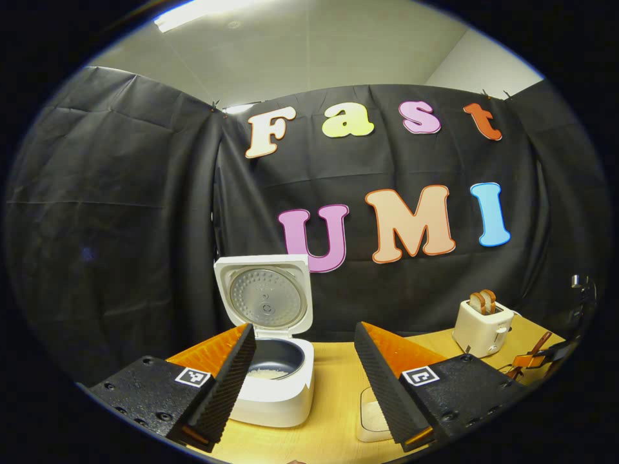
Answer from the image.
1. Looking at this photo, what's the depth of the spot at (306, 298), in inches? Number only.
17.3
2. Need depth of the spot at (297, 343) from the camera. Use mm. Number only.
425
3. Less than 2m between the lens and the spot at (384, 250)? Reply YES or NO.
YES
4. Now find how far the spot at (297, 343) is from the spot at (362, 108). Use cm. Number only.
101.3
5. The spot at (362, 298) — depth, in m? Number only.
0.739
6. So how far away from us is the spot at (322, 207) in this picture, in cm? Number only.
79.3
